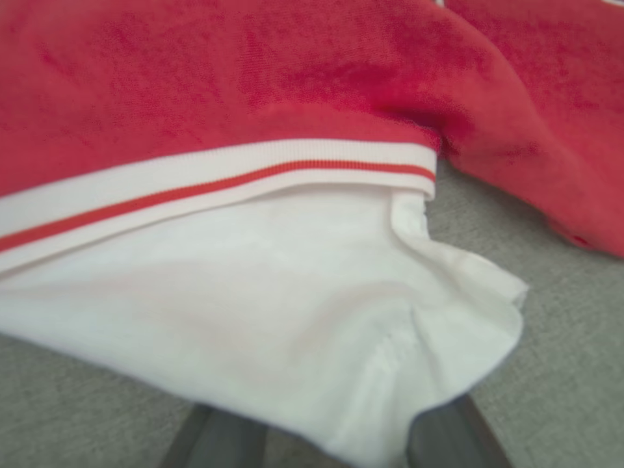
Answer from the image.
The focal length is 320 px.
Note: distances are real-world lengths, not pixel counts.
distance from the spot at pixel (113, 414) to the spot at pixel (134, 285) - 1.4 in
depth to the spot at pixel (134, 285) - 3.4 in
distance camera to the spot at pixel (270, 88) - 3.8 in
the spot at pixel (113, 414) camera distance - 3.3 in
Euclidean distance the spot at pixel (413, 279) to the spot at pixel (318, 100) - 2.4 in
